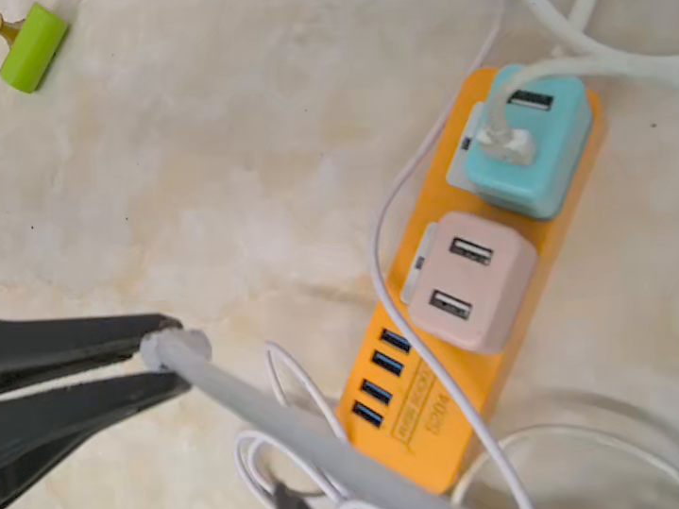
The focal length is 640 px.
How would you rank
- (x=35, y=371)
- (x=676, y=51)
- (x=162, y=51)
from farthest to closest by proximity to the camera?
(x=162, y=51) → (x=676, y=51) → (x=35, y=371)

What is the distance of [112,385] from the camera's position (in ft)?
0.397

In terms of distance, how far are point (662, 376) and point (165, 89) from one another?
0.271m

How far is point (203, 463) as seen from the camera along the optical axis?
0.352m

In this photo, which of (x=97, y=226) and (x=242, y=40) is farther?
(x=97, y=226)

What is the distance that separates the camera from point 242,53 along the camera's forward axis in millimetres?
364

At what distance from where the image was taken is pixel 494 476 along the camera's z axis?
30.6 centimetres

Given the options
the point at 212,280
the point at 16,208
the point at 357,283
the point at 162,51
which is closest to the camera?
the point at 357,283

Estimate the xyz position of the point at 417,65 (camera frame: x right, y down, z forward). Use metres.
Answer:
(0.034, -0.086, 0.329)

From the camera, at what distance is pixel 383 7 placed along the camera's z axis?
337 millimetres

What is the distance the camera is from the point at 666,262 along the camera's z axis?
29.2 cm

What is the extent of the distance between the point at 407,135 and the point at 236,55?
0.110 m

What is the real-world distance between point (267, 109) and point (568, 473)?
0.202m

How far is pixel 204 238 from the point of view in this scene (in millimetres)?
362

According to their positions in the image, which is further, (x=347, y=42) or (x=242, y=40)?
(x=242, y=40)

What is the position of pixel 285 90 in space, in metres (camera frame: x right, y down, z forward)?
(-0.030, -0.085, 0.352)

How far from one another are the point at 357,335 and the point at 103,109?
0.708 ft

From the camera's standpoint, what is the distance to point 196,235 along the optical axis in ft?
1.195

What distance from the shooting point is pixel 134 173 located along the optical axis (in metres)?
0.384

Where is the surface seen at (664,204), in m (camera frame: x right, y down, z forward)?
(0.114, -0.020, 0.294)

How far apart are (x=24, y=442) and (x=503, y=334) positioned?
182 mm

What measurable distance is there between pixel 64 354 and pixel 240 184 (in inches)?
9.70

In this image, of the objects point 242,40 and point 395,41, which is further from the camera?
point 242,40
